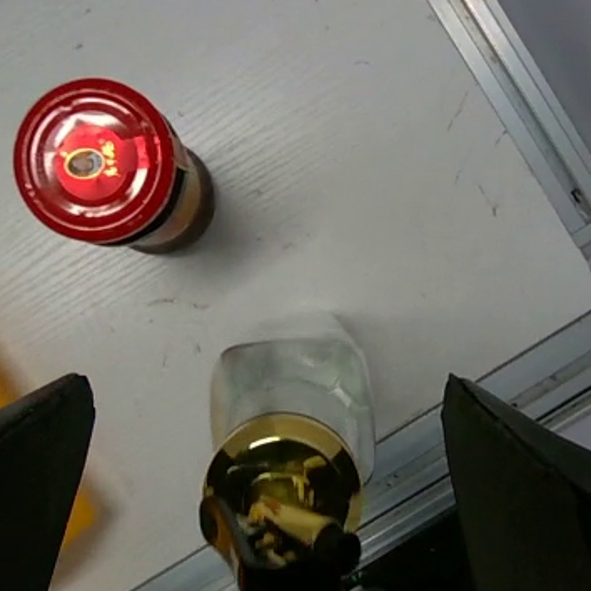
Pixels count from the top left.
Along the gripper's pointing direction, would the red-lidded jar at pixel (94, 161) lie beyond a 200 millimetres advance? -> No.
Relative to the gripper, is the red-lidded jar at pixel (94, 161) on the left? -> Yes.
